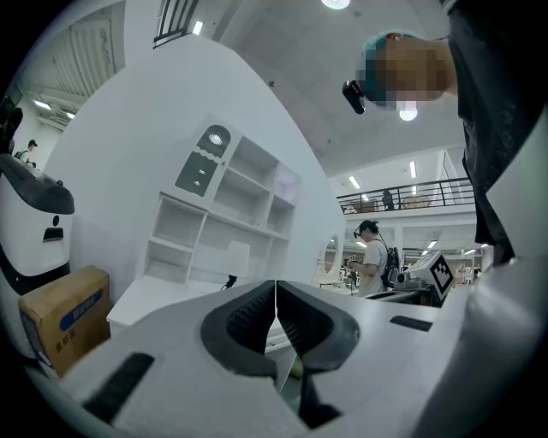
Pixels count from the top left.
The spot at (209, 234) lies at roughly 92.6 centimeters from the camera.
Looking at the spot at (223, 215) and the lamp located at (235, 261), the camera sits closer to the lamp located at (235, 261).
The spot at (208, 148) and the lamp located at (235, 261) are 70.2 centimeters apart.
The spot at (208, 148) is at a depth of 70.9 centimeters.
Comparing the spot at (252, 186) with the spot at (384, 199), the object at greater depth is the spot at (384, 199).
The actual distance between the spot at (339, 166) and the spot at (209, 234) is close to 556.2 centimeters.
